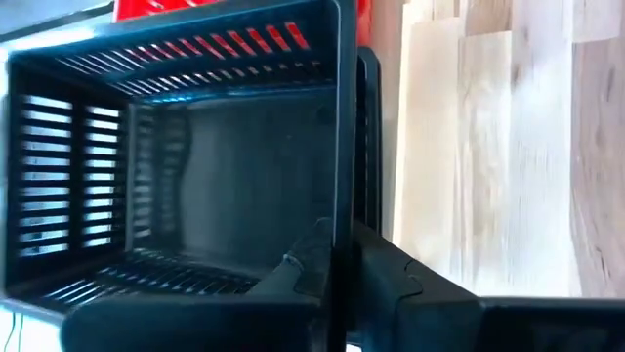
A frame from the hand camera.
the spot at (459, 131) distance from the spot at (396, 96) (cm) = 7.1
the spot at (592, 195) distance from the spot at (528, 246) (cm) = 6.3
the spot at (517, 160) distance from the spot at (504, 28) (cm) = 12.2
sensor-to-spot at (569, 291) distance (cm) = 25.3
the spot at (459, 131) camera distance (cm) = 29.7
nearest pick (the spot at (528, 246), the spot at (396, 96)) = spot at (528, 246)
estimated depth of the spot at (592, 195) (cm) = 25.2
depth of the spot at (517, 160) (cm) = 27.6
